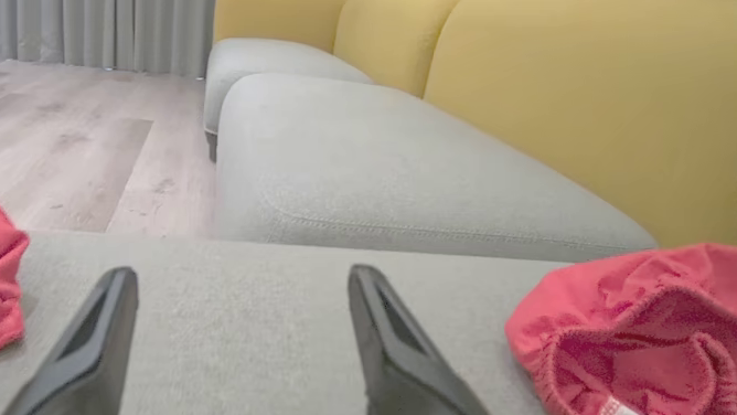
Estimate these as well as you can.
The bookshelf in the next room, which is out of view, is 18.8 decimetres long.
Question: Give me the depth of the mustard-yellow backrest @ <691, 94>. Answer in a sentence.
Answer: It's 86.3 centimeters away.

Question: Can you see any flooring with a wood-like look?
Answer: Yes, in the upper left.

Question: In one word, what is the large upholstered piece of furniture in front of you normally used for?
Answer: Sitting

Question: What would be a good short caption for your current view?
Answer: Gripper over a sofa with crumpled cloth

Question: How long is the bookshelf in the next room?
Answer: The bookshelf in the next room is 18.8 decimetres long.

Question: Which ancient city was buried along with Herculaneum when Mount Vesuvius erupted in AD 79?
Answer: Pompeii

